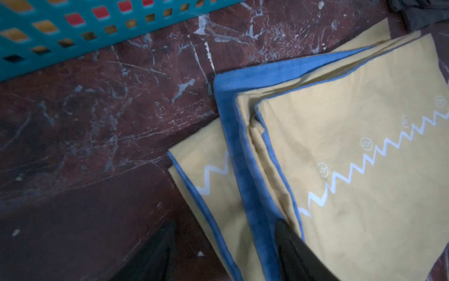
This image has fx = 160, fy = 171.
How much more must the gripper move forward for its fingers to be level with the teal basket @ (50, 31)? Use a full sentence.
For the fingertips to be even with the teal basket @ (50, 31), the arm must advance 17 millimetres.
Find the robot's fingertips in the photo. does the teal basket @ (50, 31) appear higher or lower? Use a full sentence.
The teal basket @ (50, 31) is higher in the photo.
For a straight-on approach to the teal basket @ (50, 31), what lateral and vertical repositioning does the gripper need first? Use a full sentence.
The in-plane displacement between the gripper axis and the teal basket @ (50, 31) amounts to 74 millimetres left and 96 millimetres up.
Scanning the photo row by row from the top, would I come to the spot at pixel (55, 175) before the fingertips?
Yes.
